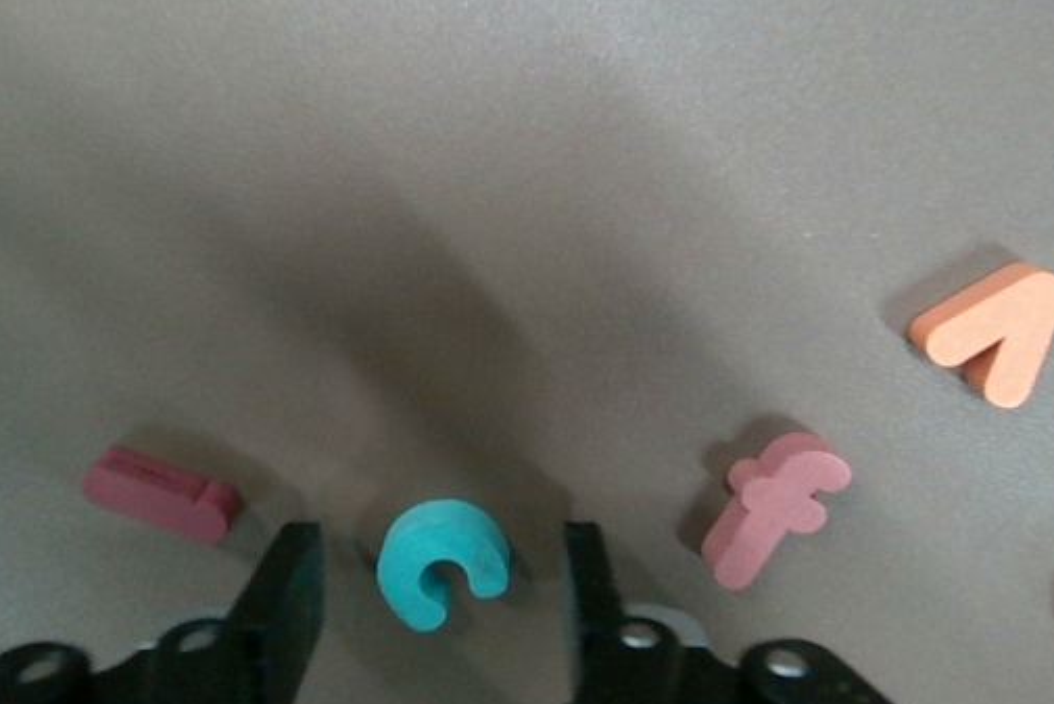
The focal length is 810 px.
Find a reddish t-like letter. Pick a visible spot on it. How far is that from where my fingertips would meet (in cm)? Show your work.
Where the fingertips would meet: pixel (439, 566), depth ≈ 16.4 cm
Reddish t-like letter: pixel (777, 506), depth ≈ 14.9 cm
Ahead = object depth - fingertip depth = 14.9 - 16.4 = -1.5 cm
Right of the fingertips ≈ 6.3 cm
Down from the fingertips ≈ -1.7 cm
Distance = √(ahead² + right² + down²) = √((-1.5)² + 6.3² + (-1.7)²) = 6.7 cm
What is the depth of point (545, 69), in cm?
13.7
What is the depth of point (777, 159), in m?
0.140
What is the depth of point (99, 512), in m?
0.159
